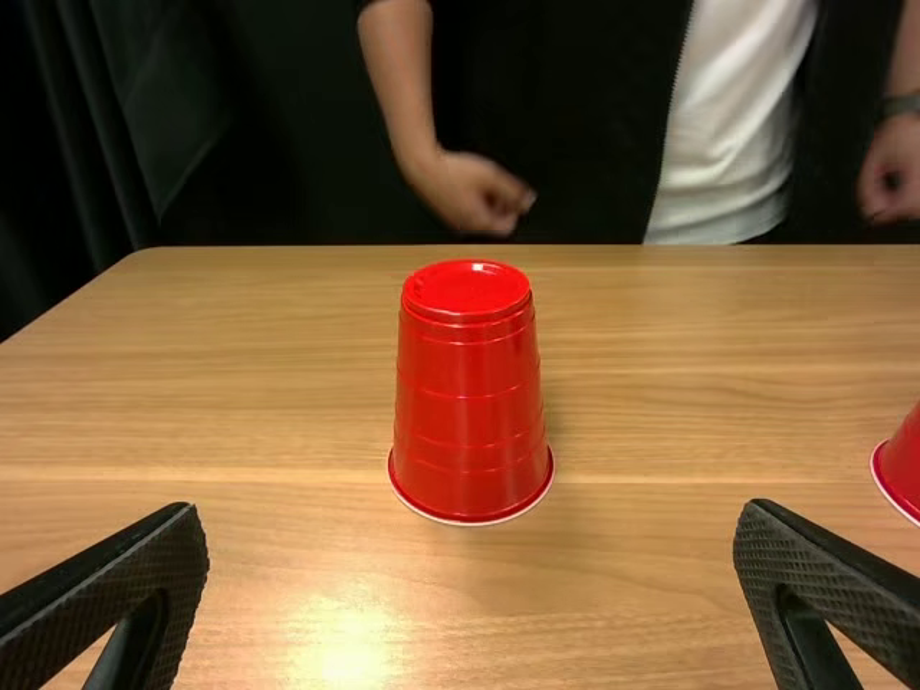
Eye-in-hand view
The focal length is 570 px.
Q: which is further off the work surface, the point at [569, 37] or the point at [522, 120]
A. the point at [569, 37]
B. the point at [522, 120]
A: A
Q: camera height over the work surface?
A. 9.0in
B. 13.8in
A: A
